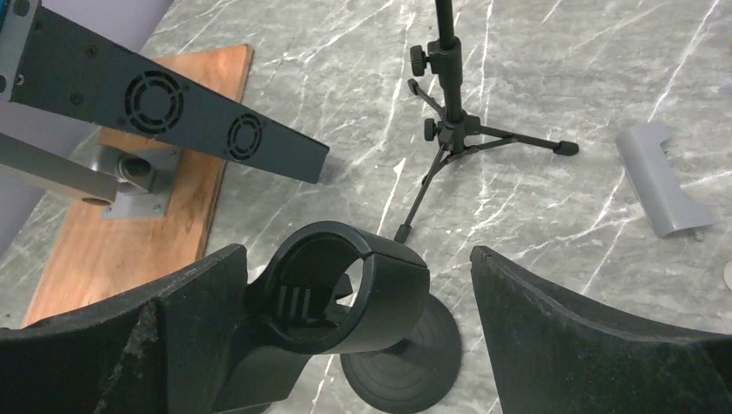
What is the true 3D distance from the surface at (81, 317) to the surface at (314, 373)? Answer in centimeters. 30.8 cm
If you measured from the camera, would the surface at (613, 342) or the surface at (49, 27) be closer? the surface at (613, 342)
What distance separates the surface at (172, 101) from the camera? Answer in centimeters. 23.4 cm
What is the depth value of the surface at (104, 394)? Answer in centimeters. 7.1 cm
Depth to the surface at (314, 373), please. Answer in centimeters. 35.7 cm
